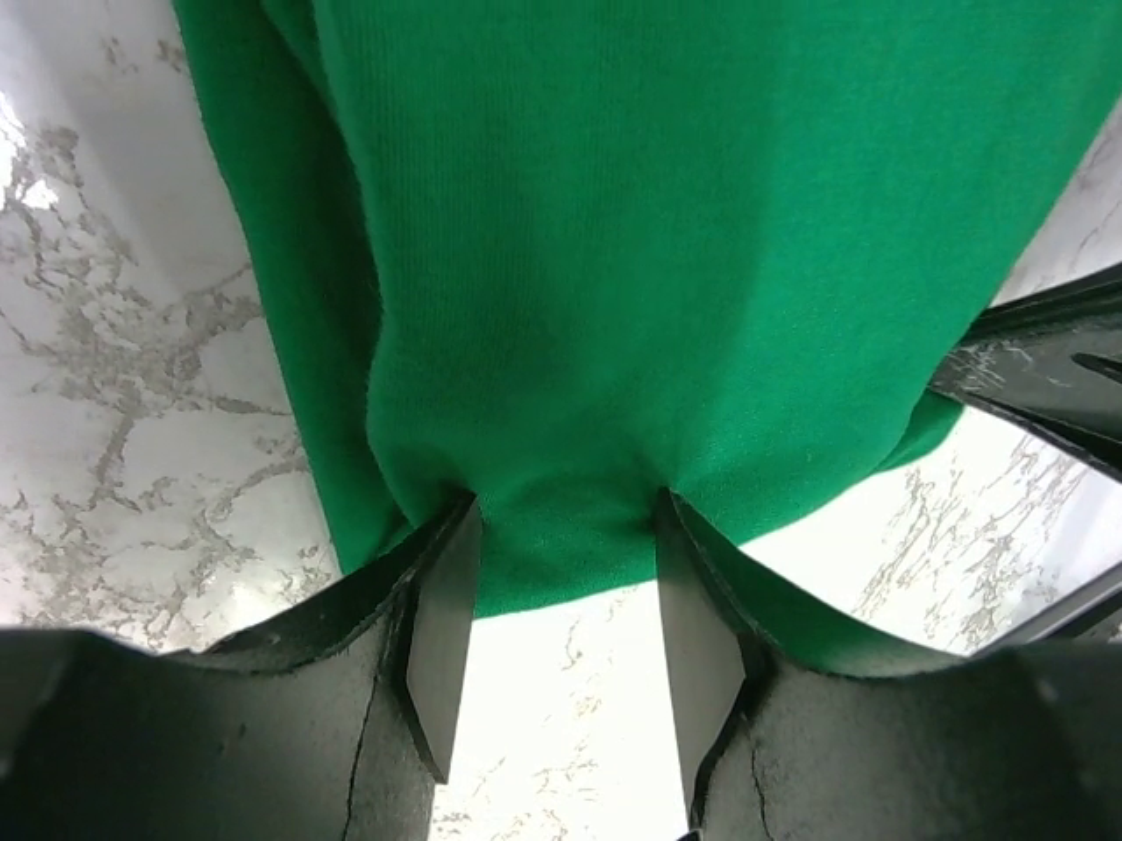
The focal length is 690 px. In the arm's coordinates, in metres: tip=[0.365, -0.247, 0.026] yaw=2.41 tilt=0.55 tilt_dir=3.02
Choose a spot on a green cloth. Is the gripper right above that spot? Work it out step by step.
Green cloth: pixel (684, 244)
Spot straight below the gripper: (561, 505)
Gap right in the picture ≈ 0.026 m
Gap up in the picture ≈ 0.055 m
Picture right, in the arm's axes = (cos(yaw), sin(yaw)) = (cos(2.41), sin(2.41)) = (-0.744, 0.668)
Picture up, in the arm's axes = (-sin(yaw), cos(yaw)) = (-0.668, -0.744)
Move = gap right × picture right + gap up × picture up = 0.026 × (-0.744, 0.668) + 0.055 × (-0.668, -0.744) = (-0.056, -0.024) m
New position = tip + move = (0.365, -0.247) + (-0.056, -0.024) = (0.309, -0.271) m
Length of the move = √((-0.056)² + (-0.024)²) = 0.061 m
Lined up (within 0.02 m)? 0.061 ≥ 0.02, so no
